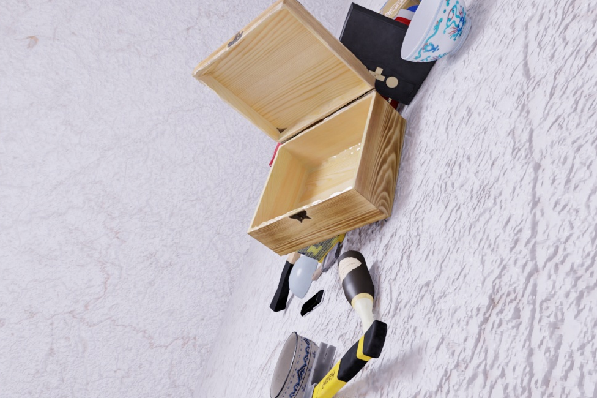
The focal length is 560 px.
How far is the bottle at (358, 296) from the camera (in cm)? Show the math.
Edge pixels: (344, 252), (371, 324)
True size ≈ 11.3 cm
Size in pixels = √((371 - 344)² + (324 - 252)²) = 77 px
Distance from the camera = focal length × true size / size in pixels = 560 × 11.3 / 77 = 82.2 cm
